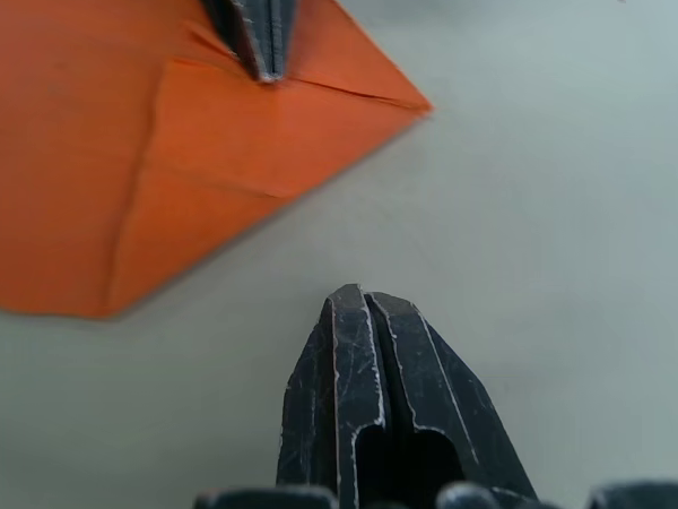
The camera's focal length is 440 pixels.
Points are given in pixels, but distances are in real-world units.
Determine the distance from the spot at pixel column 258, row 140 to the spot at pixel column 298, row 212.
2.3 cm
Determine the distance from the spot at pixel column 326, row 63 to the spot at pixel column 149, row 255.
7.4 cm
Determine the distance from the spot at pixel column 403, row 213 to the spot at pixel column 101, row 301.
7.7 cm
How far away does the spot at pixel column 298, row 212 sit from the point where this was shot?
11.4 cm
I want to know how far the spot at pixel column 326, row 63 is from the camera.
12.8 cm
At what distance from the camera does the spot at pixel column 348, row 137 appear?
12.2 cm
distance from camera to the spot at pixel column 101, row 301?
9.8 cm
